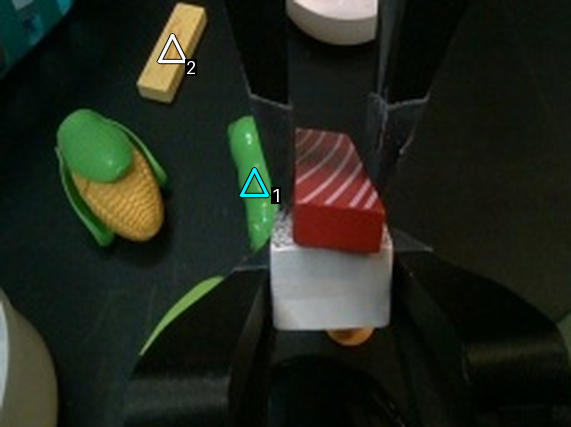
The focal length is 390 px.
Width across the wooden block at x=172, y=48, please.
0.028 meters

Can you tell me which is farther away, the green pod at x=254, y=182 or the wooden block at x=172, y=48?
the wooden block

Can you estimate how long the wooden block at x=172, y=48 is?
0.077 meters

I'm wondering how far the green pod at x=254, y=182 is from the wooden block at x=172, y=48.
0.129 meters

